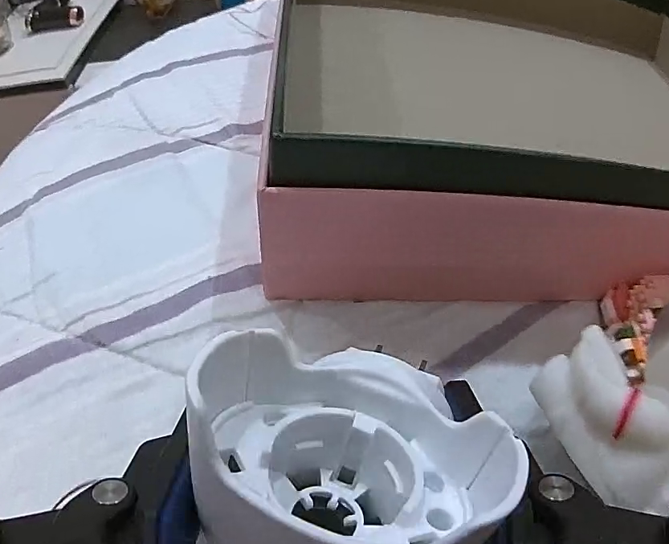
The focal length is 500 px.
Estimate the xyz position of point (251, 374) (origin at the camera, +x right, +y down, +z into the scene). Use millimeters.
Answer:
(-15, 18, 86)

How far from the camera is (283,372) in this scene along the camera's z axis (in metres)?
0.087

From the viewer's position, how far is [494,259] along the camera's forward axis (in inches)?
5.43

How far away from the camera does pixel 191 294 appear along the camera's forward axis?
145mm

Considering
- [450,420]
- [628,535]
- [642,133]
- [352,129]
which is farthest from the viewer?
[642,133]

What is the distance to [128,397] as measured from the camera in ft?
0.403

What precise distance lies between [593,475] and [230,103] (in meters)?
0.194

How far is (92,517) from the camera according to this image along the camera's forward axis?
6.6cm

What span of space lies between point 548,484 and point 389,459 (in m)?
0.030

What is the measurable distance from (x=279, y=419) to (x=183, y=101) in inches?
6.50

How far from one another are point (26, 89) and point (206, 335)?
32.49 inches

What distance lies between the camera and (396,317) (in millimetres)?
148

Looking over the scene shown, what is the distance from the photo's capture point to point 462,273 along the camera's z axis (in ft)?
0.467

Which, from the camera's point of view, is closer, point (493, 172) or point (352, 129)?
point (493, 172)

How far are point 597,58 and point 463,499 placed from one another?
31.3 cm

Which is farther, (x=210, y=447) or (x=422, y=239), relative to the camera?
(x=422, y=239)

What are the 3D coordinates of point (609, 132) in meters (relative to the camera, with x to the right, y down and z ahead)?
(0.143, -0.072, 0.222)

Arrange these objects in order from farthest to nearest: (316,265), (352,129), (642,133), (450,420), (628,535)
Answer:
(642,133), (352,129), (316,265), (450,420), (628,535)

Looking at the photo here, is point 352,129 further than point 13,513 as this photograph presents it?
Yes

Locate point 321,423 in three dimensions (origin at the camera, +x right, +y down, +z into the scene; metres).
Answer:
(-0.002, 0.028, 0.088)

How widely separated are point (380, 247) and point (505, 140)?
0.353 feet

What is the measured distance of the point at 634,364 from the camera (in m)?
0.131

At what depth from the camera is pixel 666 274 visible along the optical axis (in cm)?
14.6
